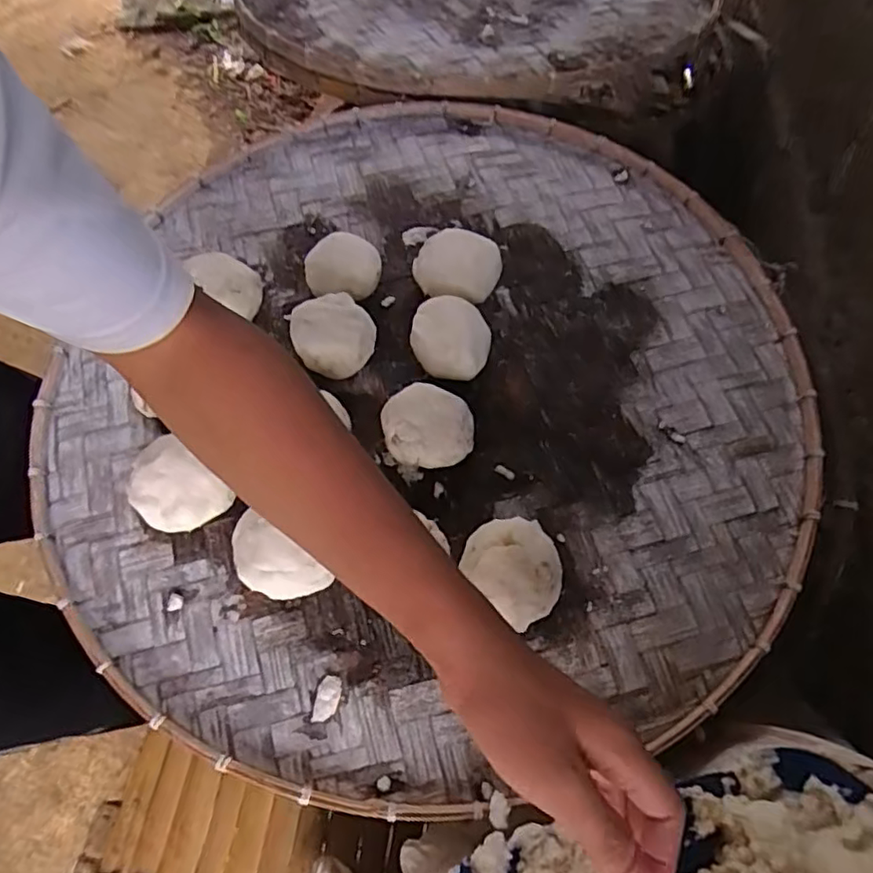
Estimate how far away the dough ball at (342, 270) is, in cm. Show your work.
Edges: (304, 266), (382, 266)
True span ≈ 8.1 cm
Span in the image = 382 − 304 = 78 px
Focal length ≈ 610 px
Depth = focal length × true span / span in the image = 610 × 8.1 / 78 = 63.3 cm
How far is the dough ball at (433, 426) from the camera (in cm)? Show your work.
Edges: (381, 426), (474, 426)
True span ≈ 8.3 cm
Span in the image = 474 − 381 = 93 px
Depth = focal length × true span / span in the image = 610 × 8.3 / 93 = 54.4 cm
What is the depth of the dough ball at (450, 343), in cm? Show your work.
Edges: (449, 295), (449, 380)
True span ≈ 8.1 cm
Span in the image = 380 − 295 = 85 px
Depth = focal length × true span / span in the image = 610 × 8.1 / 85 = 58.1 cm
